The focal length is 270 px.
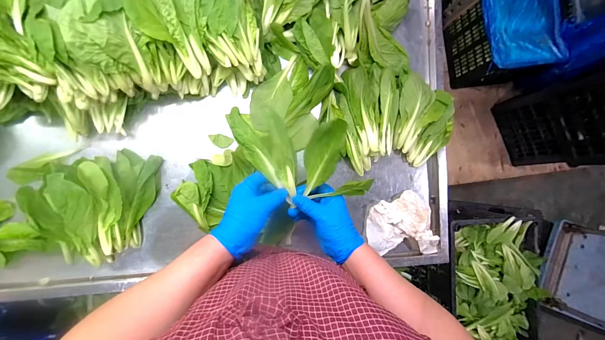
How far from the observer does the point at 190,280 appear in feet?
1.070

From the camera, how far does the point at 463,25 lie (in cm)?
111.4

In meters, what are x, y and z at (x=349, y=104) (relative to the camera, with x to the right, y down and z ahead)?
(0.093, -0.131, 0.533)

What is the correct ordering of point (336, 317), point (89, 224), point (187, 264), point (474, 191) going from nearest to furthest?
1. point (336, 317)
2. point (187, 264)
3. point (89, 224)
4. point (474, 191)

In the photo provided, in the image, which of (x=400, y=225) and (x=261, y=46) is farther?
(x=400, y=225)

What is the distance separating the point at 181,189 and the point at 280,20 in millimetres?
371

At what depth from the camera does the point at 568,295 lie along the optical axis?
3.975 ft

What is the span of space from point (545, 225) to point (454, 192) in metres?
0.417

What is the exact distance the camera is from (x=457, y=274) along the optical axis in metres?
0.841

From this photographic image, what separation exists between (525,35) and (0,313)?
1785 millimetres

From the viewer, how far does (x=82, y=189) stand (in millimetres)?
434

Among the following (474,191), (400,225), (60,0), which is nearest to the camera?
(60,0)

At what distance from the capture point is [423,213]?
550mm

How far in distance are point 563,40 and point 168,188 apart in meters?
1.416

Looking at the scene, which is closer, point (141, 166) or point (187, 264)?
point (187, 264)

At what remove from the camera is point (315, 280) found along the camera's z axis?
12.66 inches

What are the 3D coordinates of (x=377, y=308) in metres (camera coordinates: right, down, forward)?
(0.079, 0.145, 0.277)

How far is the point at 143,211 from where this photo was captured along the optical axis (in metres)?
0.479

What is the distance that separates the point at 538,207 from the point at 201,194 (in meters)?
1.656

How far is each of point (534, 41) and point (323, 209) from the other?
1.136m

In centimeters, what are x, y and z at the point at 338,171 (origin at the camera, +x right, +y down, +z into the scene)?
(7.5, 0.3, 55.5)

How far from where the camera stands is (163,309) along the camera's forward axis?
0.302 meters
